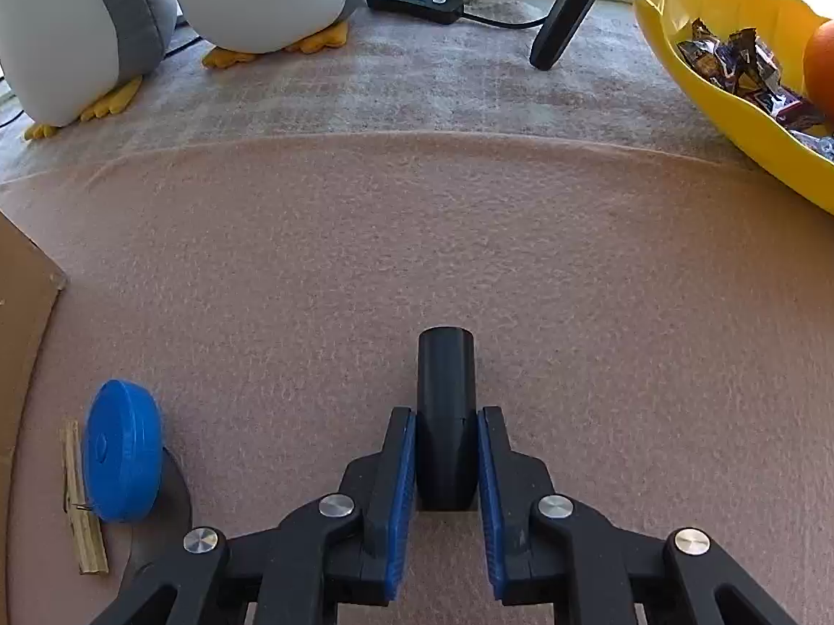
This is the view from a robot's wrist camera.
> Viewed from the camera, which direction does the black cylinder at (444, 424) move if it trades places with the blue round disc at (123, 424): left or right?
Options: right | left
left
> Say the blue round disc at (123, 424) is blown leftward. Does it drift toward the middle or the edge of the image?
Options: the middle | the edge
the edge
